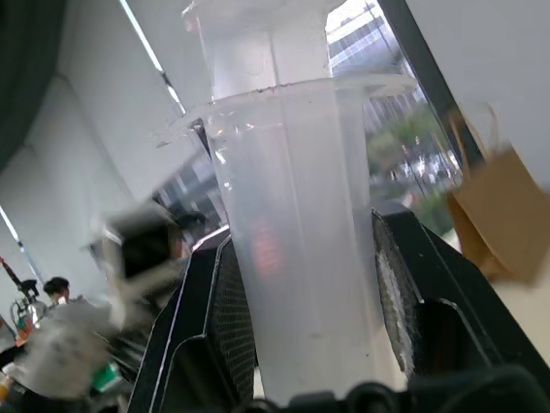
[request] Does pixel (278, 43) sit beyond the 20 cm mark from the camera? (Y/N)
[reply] N
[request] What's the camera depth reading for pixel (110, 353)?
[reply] Approx. 30.3 cm
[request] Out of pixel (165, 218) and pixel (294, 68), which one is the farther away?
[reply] Pixel (165, 218)
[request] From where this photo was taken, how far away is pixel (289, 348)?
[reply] Approx. 8.6 cm
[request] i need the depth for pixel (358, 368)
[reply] Approx. 8.8 cm
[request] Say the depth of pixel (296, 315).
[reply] Approx. 8.4 cm
